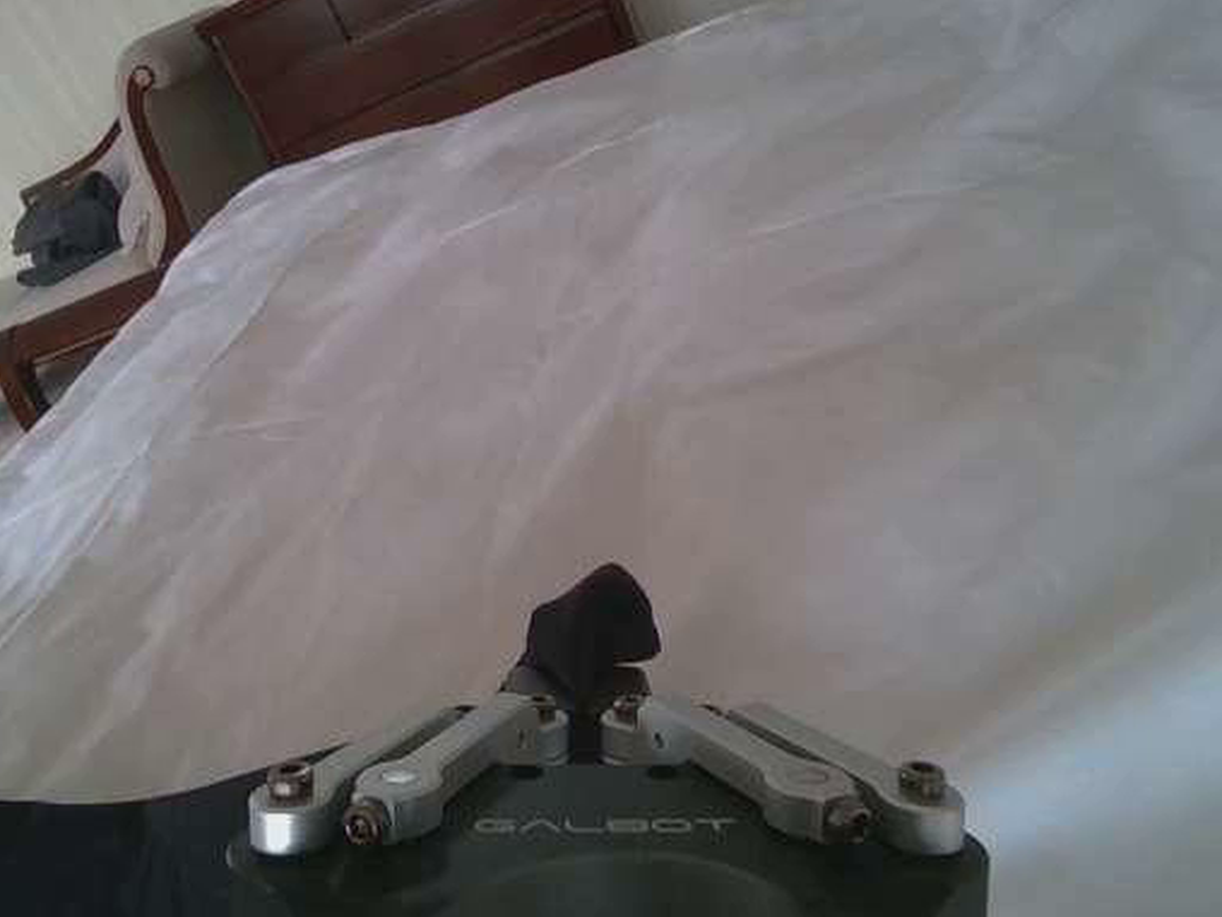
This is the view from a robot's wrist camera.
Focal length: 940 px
Width across the black fabric at pixel (68, 229), please. I need it in meters.
Answer:
0.39 meters
